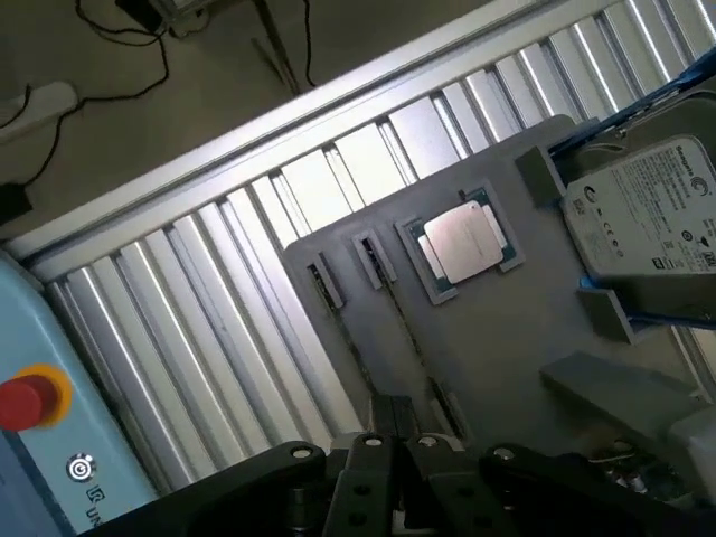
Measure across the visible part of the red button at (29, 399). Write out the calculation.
Physical size: about 2.8 cm
Edge pixels: (29, 375), (29, 427)
Size in pixels = 427 - 375 = 52 px
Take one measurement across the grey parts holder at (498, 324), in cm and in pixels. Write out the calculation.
Physical size: about 17.2 cm
Edge pixels: (344, 386), (583, 274)
Size in pixels = sqrt((583 - 344)^2 + (386 - 274)^2) = 264 px
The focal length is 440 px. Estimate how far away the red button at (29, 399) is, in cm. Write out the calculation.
Depth = focal length * physical size / size in pixels = 440 * 2.8 / 52 = 23.7 cm
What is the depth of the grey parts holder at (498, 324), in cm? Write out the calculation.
Depth = focal length * physical size / size in pixels = 440 * 17.2 / 264 = 28.7 cm
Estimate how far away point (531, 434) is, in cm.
28.5
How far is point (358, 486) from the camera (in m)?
0.09
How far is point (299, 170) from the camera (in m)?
0.29
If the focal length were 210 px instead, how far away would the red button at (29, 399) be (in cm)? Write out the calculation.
Depth = focal length * physical size / size in pixels = 210 * 2.8 / 52 = 11.3 cm
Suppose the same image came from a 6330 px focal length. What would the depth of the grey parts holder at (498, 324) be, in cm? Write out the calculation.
Depth = focal length * physical size / size in pixels = 6330 * 17.2 / 264 = 412.4 cm
